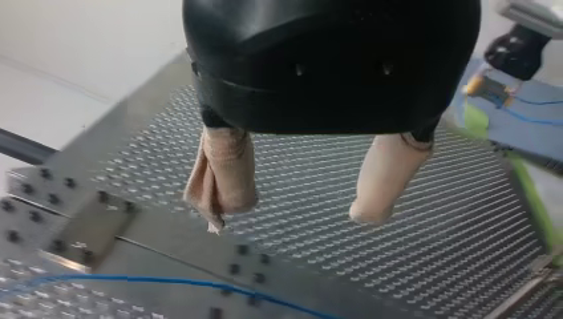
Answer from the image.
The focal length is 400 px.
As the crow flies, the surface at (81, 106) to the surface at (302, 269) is 59 in.
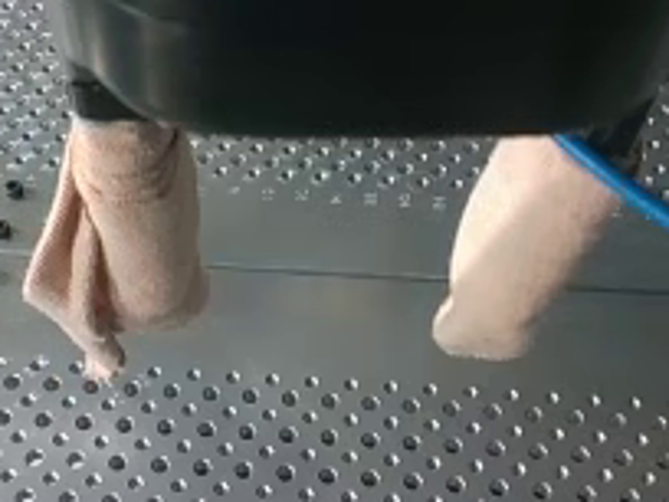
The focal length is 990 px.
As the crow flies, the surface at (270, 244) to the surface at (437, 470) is 6 in.
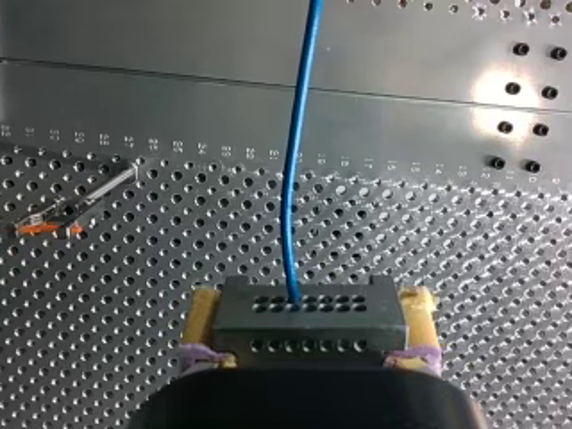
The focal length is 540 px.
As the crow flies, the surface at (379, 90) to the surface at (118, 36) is 8 in.
